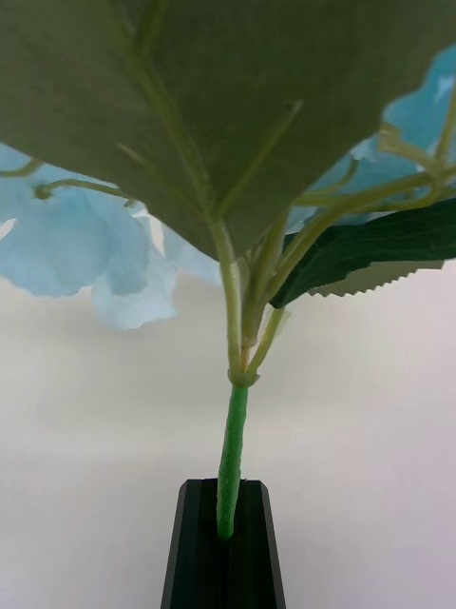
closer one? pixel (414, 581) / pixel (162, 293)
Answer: pixel (162, 293)
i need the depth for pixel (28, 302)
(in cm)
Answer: 21 centimeters
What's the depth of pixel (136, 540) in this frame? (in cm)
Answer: 23 centimeters
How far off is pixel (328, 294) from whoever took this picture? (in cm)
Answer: 27 centimeters
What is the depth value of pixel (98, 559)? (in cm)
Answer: 22 centimeters
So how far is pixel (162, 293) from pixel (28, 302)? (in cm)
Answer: 8 centimeters
